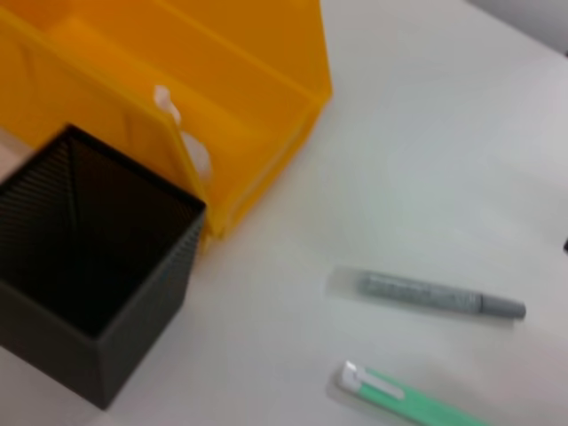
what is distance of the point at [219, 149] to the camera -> around 38.2 centimetres
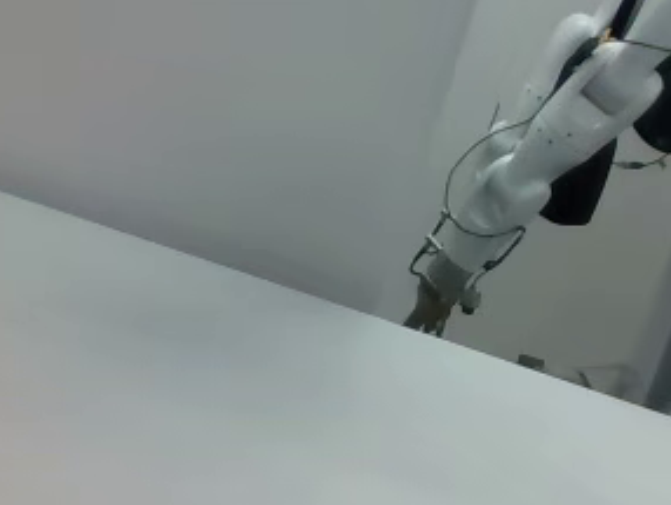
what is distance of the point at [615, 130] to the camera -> around 195.3 centimetres
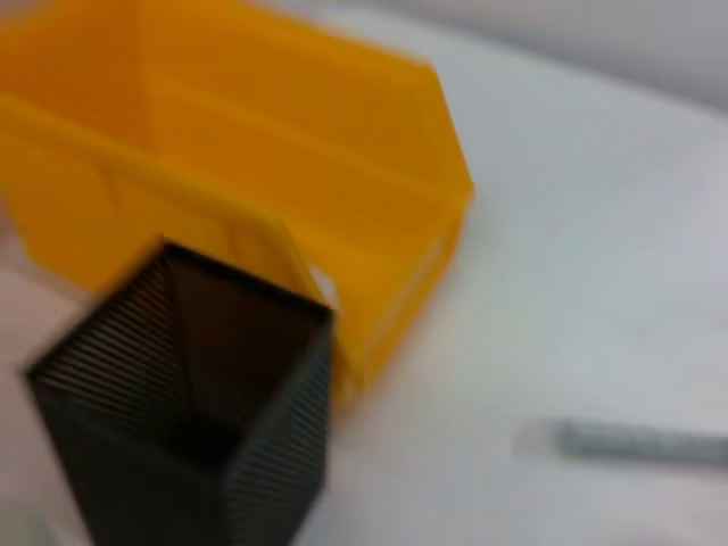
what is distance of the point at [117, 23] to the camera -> around 38.0 centimetres
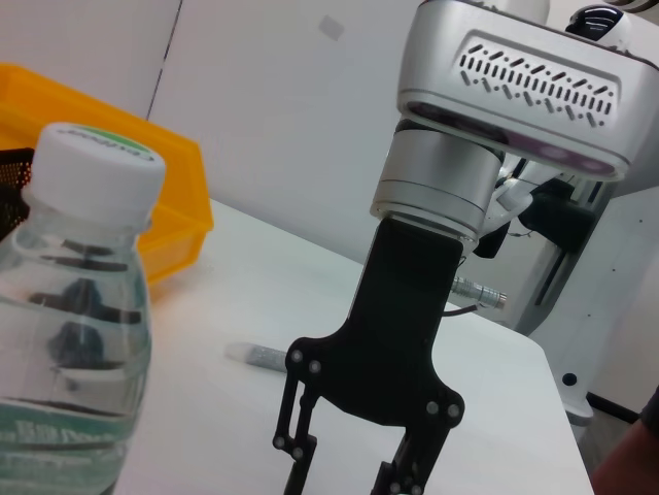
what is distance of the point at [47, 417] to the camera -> around 16.9 centimetres
